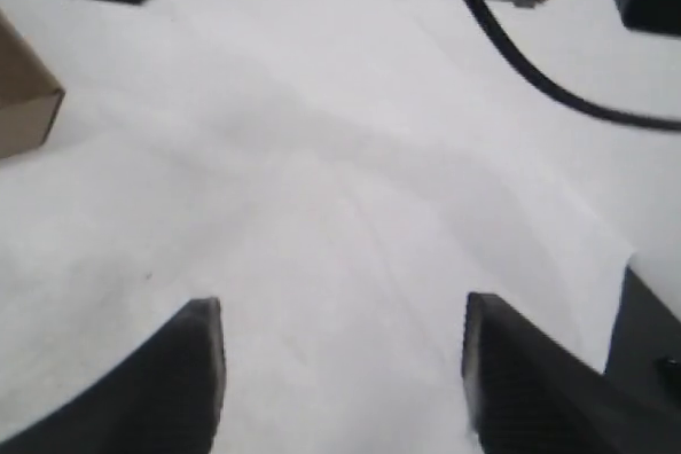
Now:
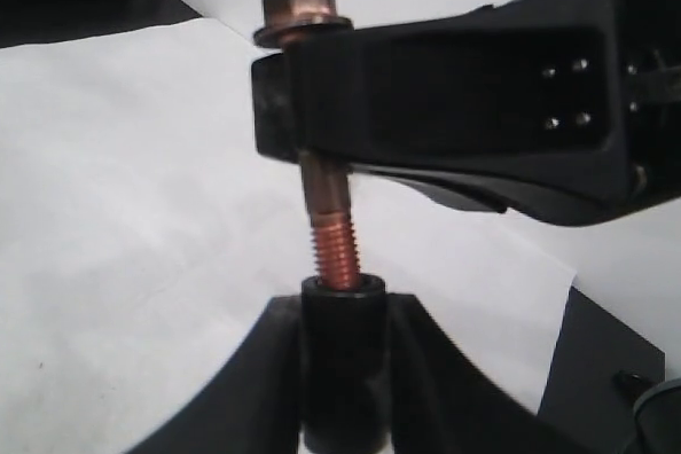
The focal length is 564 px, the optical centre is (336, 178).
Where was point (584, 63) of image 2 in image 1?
moved
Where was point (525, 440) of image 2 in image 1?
on the gripper
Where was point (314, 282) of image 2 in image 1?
moved
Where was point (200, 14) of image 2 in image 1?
out of view
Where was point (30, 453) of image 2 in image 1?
hidden
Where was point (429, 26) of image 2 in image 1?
moved
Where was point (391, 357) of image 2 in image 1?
on the gripper
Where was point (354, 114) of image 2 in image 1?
moved
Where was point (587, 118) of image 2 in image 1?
moved
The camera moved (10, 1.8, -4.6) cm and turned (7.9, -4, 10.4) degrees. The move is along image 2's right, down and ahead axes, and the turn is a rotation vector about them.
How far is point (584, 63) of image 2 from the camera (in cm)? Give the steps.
In image 1: it moved, so can't triangulate
Depth ≈ 11.6 cm
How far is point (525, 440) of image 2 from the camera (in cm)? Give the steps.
In image 1: it moves with the camera, so can't triangulate
Depth ≈ 6.7 cm
